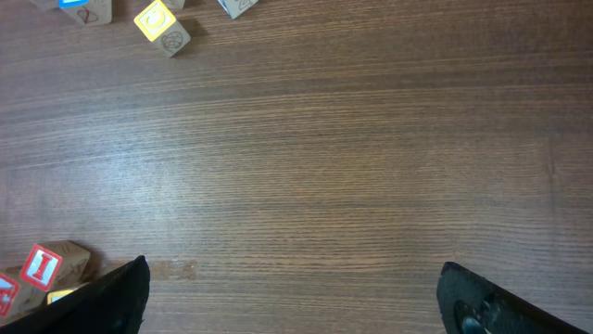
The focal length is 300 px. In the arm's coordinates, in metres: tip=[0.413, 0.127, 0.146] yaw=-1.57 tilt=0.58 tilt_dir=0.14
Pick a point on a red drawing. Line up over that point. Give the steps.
Red drawing: pixel (44, 261)
Spot straight below the gripper: (310, 237)
Gap right in the image ≈ -0.215 m
Gap up in the image ≈ -0.021 m
Image right, in the arm's axes = (cos(yaw), sin(yaw)) = (cos(-1.57), sin(-1.57)) = (0.001, -1.000)
Image up, in the arm's axes = (-sin(yaw), cos(yaw)) = (1.000, 0.001)
Move = gap right · image right + gap up · image up = -0.215 · (0.001, -1.000) + (-0.021) · (1.000, 0.001) = (-0.021, 0.215) m
Target = tip + move = (0.413, 0.127) + (-0.021, 0.215) = (0.392, 0.342) m
Length of the move = √((-0.021)² + 0.215²) = 0.216 m
Lined up before the move (within 0.02 m)? 0.216 ≥ 0.02, so no
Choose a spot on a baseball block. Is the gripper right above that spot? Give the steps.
Baseball block: pixel (157, 22)
Spot straight below the gripper: (310, 237)
Gap right in the image ≈ -0.132 m
Gap up in the image ≈ 0.181 m
Image right, in the arm's axes = (cos(yaw), sin(yaw)) = (cos(-1.57), sin(-1.57)) = (0.001, -1.000)
Image up, in the arm's axes = (-sin(yaw), cos(yaw)) = (1.000, 0.001)
Move = gap right · image right + gap up · image up = -0.132 · (0.001, -1.000) + 0.181 · (1.000, 0.001) = (0.181, 0.132) m
Target = tip + move = (0.413, 0.127) + (0.181, 0.132) = (0.594, 0.259) m
Length of the move = √(0.181² + 0.132²) = 0.224 m
Lined up (within 0.02 m)? 0.224 ≥ 0.02, so no
